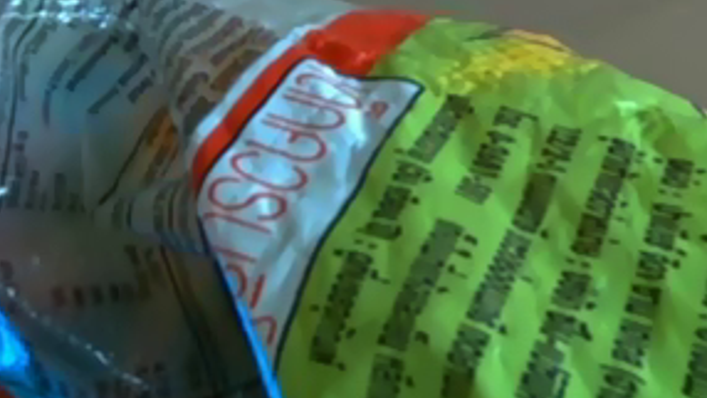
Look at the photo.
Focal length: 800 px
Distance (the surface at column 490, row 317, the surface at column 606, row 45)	16.3 cm
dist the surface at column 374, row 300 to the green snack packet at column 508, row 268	1.1 cm
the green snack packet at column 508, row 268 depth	6.7 cm
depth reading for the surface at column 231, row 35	8.1 cm
